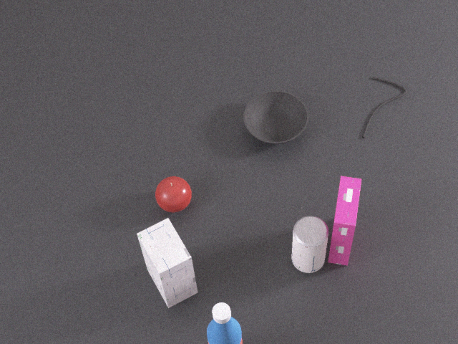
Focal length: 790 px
Estimate how far from the lens the can at (309, 244) is. Answer: About 1.47 m.
What's nearer the camera in this picture, pixel (227, 317) or pixel (313, 334)? Answer: Pixel (227, 317).
Find the depth of pixel (36, 231). Answer: About 1.64 m.
dist the box at (168, 262) to the can at (309, 244)? Answer: About 0.26 m.
what is the distance from camera to pixel (252, 121) minus the distance to the box at (168, 262) Answer: About 0.33 m.
So how far away from us is pixel (212, 193) in this picture? Answer: About 1.68 m.
Measure the straight-line distance from pixel (164, 206) to pixel (452, 223). Answer: About 0.59 m.
